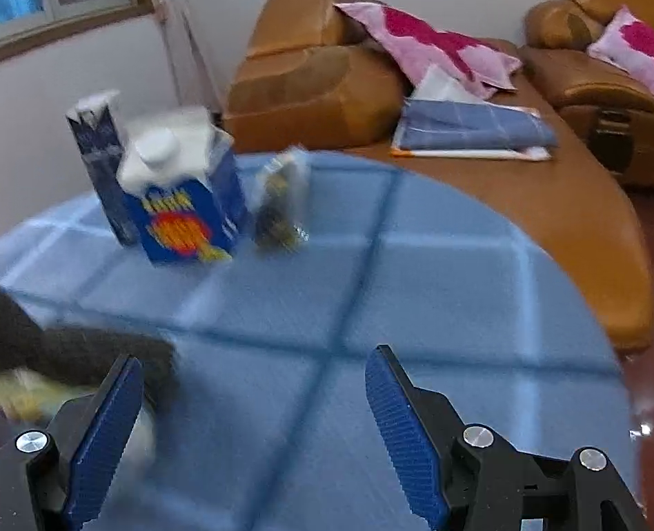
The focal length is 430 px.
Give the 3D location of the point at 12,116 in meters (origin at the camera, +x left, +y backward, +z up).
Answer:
(1.197, -1.248, 0.583)

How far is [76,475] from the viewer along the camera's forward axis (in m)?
0.060

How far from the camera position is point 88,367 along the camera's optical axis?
182 mm

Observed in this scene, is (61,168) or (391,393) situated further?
(61,168)

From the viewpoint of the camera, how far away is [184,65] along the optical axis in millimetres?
2228

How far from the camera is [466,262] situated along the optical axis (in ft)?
0.903

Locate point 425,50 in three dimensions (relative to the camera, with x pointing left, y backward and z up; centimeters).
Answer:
(-32.7, -116.7, 64.5)

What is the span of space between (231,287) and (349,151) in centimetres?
85.1

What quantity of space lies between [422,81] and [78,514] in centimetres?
127.9

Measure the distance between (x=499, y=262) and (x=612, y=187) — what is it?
2.420ft

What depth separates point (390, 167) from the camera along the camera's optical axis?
396 mm

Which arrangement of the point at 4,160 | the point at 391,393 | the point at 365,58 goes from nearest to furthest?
the point at 391,393, the point at 365,58, the point at 4,160

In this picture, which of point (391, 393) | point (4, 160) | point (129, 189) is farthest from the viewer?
point (4, 160)

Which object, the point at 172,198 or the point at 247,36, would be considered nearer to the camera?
the point at 172,198

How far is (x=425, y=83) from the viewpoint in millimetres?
1139

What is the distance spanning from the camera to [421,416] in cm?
8.6

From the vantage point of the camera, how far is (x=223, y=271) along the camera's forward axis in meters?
0.309

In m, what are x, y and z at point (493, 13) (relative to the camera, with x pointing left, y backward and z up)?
(-1.003, -1.964, 1.372)

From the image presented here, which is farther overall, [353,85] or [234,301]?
[353,85]

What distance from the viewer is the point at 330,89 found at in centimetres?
102.8

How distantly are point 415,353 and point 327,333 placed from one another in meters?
0.053

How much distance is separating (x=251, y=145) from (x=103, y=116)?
0.829 meters

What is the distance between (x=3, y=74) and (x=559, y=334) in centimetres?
182.0
